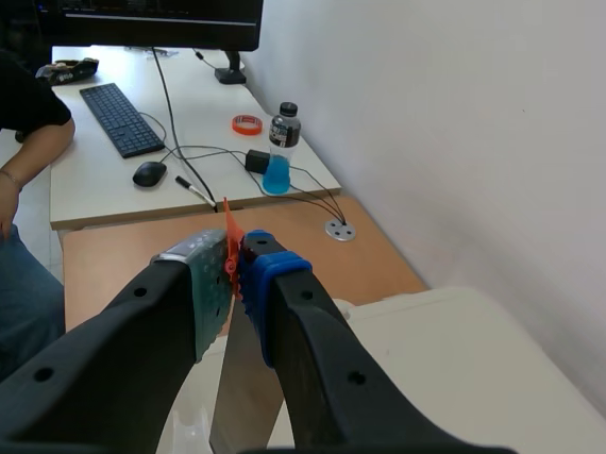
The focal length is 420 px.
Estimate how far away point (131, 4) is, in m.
1.094
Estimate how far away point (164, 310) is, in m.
0.090
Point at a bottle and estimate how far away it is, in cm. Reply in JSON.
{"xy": [285, 131], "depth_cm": 91.0}
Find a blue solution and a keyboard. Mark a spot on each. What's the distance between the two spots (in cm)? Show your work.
Blue solution: pixel (275, 179), depth ≈ 101.4 cm
Keyboard: pixel (132, 136), depth ≈ 110.1 cm
Difference in the image plane ≈ 40.1 cm
Depth difference = 110.1 − 101.4 = 8.7 cm
Total distance = √(difference in the image plane² + depth difference²) = √(40.1² + 8.7²) = 41.0 cm
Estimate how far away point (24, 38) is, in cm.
190.9
